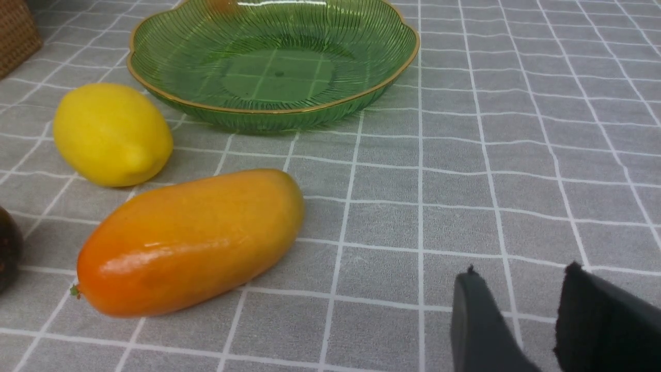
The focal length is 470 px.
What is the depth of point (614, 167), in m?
0.34
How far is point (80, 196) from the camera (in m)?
0.31
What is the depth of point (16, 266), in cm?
25.4
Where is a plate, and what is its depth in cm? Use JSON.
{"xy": [269, 66], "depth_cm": 44.4}
